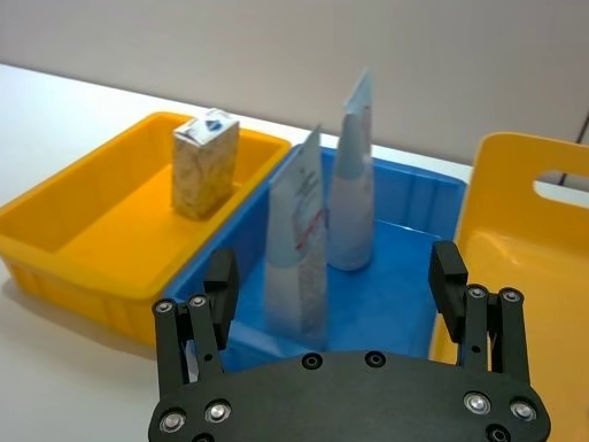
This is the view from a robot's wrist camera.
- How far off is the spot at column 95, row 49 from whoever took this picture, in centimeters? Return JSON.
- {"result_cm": 72.1}
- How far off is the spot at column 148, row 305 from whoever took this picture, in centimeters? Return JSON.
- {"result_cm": 31.2}
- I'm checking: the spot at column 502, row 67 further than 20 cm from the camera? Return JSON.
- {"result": true}
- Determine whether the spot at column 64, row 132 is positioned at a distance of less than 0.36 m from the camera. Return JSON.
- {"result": false}
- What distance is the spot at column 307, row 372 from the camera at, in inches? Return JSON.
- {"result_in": 4.6}
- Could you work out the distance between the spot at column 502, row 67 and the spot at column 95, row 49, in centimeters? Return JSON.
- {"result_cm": 60.5}
